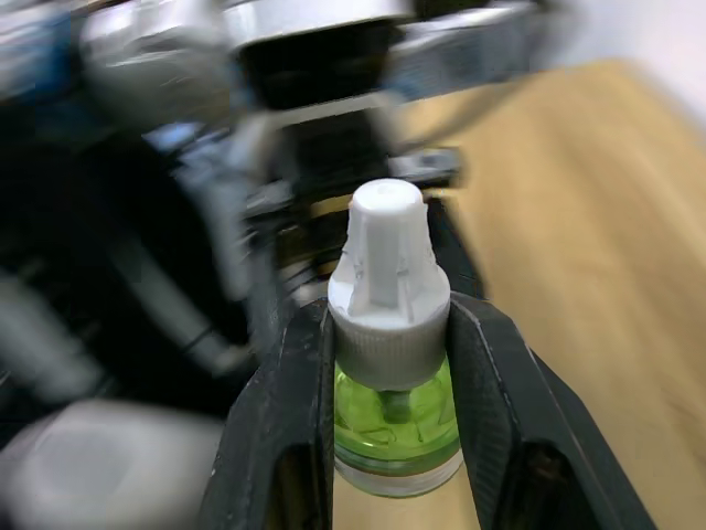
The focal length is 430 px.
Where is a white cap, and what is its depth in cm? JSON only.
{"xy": [388, 286], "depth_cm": 8.0}
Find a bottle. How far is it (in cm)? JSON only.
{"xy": [398, 447], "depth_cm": 9.4}
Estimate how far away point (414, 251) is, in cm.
8.0
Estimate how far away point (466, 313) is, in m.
0.08
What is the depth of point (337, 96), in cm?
13.8
